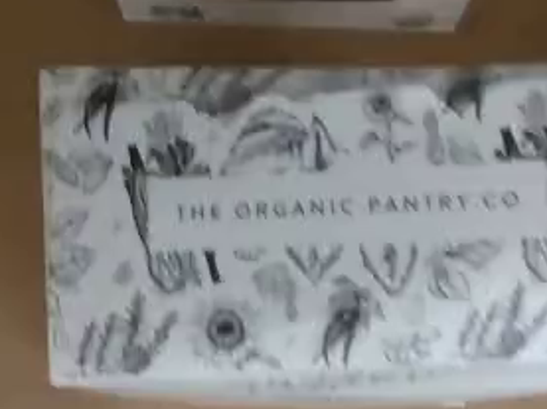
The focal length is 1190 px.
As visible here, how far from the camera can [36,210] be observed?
0.418 metres

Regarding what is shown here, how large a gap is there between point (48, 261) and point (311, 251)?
2.05 inches

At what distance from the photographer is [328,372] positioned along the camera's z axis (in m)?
0.235

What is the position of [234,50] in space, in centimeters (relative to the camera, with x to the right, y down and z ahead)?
(-1.5, -5.6, 43.8)

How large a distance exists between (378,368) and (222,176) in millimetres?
49

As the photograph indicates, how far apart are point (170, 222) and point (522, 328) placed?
7.1cm

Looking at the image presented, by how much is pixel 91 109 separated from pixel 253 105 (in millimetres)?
32

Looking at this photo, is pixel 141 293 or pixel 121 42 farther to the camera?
pixel 121 42

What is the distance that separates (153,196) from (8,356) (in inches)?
7.69

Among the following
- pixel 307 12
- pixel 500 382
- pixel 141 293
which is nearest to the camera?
pixel 141 293

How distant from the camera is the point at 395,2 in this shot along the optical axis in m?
0.410

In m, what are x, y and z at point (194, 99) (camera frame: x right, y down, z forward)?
(-0.016, -0.021, 0.237)

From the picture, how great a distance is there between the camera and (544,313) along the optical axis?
23.3 centimetres

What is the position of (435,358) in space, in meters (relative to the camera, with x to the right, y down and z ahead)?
(0.032, 0.030, 0.234)

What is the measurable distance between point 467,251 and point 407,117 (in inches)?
1.11

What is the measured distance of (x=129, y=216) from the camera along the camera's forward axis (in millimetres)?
233

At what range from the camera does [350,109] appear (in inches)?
9.26

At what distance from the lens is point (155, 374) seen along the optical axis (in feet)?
0.756

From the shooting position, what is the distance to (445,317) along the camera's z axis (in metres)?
0.232

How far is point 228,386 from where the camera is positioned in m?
0.256

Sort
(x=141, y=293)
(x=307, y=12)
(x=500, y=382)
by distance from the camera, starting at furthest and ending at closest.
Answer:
(x=307, y=12) > (x=500, y=382) > (x=141, y=293)

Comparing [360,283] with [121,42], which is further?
[121,42]

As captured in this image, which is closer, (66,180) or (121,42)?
(66,180)
